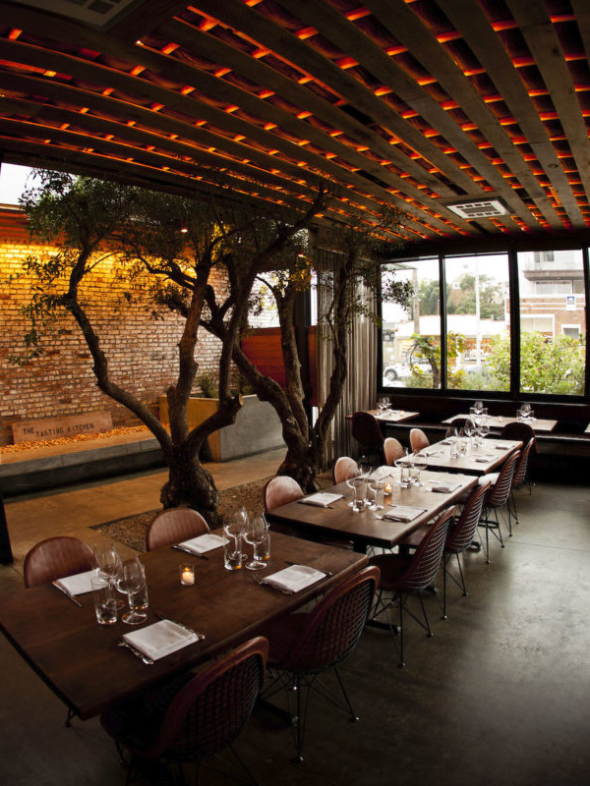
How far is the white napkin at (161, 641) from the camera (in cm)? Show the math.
Edges: (123, 638), (199, 636)
Actual span: about 33.5 cm
Apparent span = sqrt((199 - 123)^2 + (638 - 636)^2) = 76 px
Focal length: about 560 px
Distance = focal length * actual span / apparent span = 560 * 33.5 / 76 = 246.8 cm
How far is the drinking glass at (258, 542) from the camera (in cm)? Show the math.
Edges: (257, 513), (259, 570)
Actual span: about 32.9 cm
Apparent span = sqrt((259 - 257)^2 + (570 - 513)^2) = 57 px
Distance = focal length * actual span / apparent span = 560 * 32.9 / 57 = 323.2 cm
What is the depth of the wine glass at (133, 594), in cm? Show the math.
Edges: (130, 559), (136, 624)
Actual span: about 31.4 cm
Apparent span = sqrt((136 - 130)^2 + (624 - 559)^2) = 65 px
Distance = focal length * actual span / apparent span = 560 * 31.4 / 65 = 270.5 cm
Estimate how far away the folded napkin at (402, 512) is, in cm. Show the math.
Edges: (383, 517), (426, 510)
Actual span: about 31.7 cm
Apparent span = sqrt((426 - 383)^2 + (517 - 510)^2) = 44 px
Distance = focal length * actual span / apparent span = 560 * 31.7 / 44 = 403.5 cm
